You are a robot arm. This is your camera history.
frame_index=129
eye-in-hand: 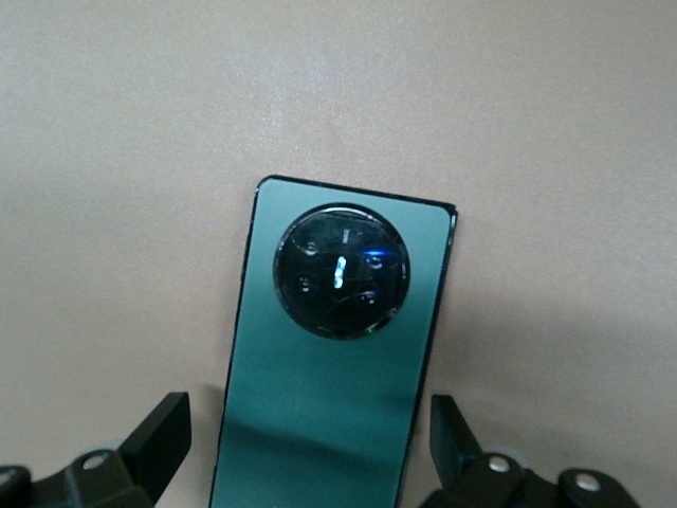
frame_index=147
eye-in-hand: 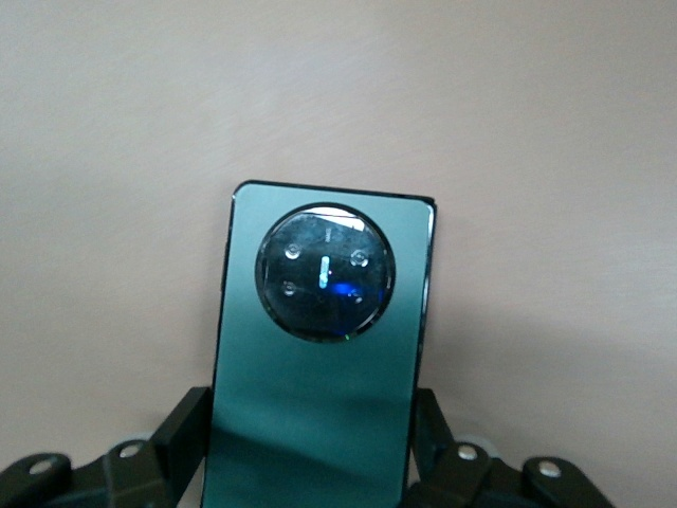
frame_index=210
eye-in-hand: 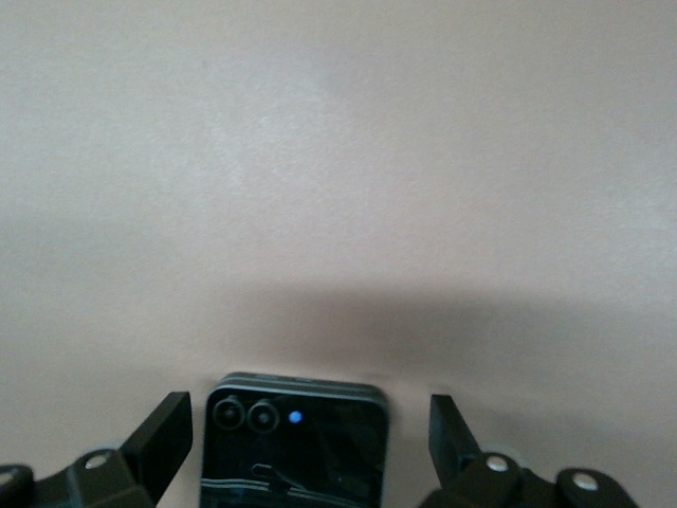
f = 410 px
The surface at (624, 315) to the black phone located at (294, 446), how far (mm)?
142 mm.
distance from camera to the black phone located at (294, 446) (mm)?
157 mm.
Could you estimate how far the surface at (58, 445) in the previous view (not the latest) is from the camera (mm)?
162 mm.
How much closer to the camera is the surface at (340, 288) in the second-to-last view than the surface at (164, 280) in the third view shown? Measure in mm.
37 mm.
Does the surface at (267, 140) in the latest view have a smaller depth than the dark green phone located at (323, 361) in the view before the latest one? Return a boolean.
False
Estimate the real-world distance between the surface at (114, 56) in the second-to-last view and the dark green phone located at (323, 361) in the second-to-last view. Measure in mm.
141 mm.
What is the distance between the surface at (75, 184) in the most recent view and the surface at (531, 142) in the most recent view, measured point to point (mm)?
190 mm.
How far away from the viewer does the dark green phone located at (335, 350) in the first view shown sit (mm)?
148 mm.
